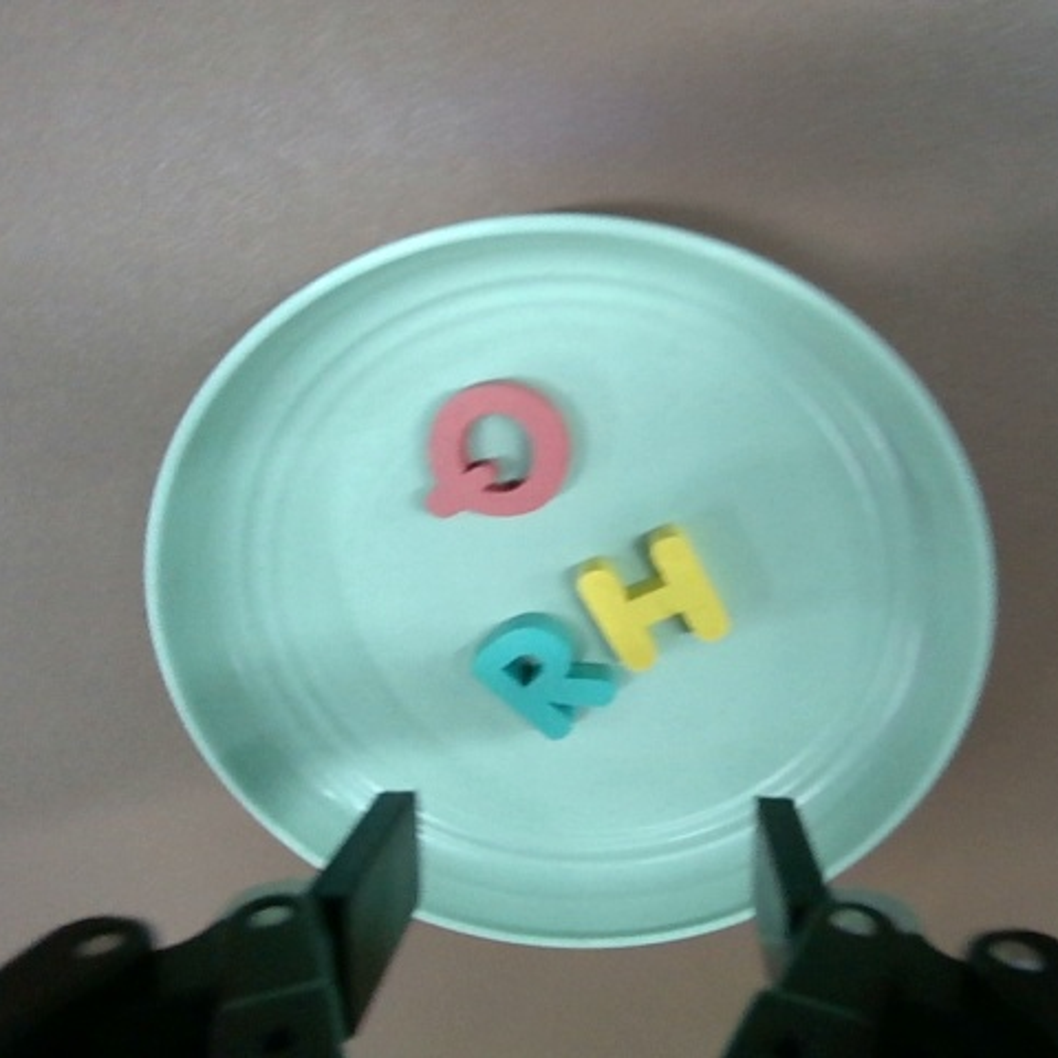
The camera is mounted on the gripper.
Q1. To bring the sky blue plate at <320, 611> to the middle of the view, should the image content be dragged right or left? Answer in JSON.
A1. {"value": "right"}

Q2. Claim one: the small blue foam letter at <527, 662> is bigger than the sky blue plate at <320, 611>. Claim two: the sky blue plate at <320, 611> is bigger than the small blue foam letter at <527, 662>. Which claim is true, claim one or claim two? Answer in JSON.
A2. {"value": "claim two"}

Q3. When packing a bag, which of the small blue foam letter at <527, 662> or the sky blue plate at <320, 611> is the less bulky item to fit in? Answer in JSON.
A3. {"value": "the small blue foam letter"}

